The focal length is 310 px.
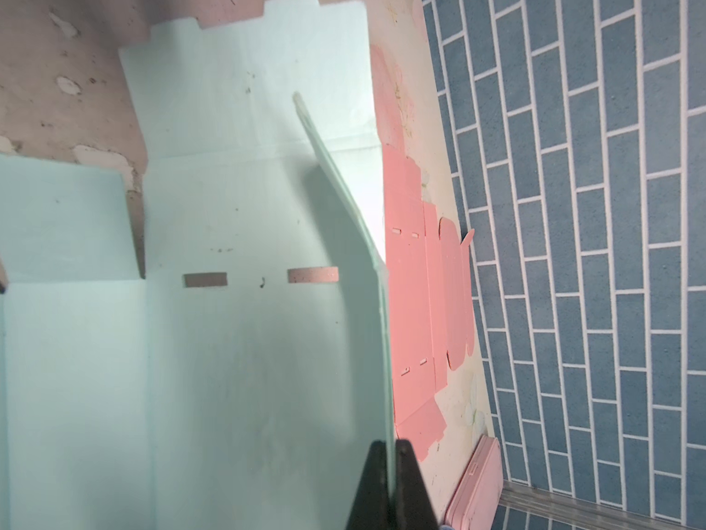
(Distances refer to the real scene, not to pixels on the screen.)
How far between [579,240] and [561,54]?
24.9 centimetres

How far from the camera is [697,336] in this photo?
1.293ft

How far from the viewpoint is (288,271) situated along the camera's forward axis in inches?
4.58

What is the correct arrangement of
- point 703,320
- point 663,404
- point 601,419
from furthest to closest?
point 601,419, point 663,404, point 703,320

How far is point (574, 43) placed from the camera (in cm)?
40.1

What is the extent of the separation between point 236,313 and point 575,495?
0.780m

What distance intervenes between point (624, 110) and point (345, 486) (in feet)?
1.740

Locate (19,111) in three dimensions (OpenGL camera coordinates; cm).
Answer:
(-12.2, 5.3, -13.3)

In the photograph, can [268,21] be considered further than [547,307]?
No

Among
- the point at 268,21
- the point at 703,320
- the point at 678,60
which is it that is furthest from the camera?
the point at 703,320

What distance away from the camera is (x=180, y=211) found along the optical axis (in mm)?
133

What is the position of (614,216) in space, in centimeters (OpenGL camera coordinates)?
(38.3, 6.7, -41.8)

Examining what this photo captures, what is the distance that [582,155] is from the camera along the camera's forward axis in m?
0.423

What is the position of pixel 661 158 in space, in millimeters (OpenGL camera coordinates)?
(408, 133, -374)

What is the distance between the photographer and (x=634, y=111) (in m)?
0.380

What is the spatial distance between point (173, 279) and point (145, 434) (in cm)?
6.0

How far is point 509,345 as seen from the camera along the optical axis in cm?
55.9

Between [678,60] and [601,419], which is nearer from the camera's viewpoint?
[678,60]

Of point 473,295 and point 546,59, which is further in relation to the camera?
point 473,295

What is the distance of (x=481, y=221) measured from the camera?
0.532 metres

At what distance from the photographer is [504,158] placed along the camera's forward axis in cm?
48.5

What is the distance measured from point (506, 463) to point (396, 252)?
0.586m

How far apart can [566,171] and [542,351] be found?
11.59 inches
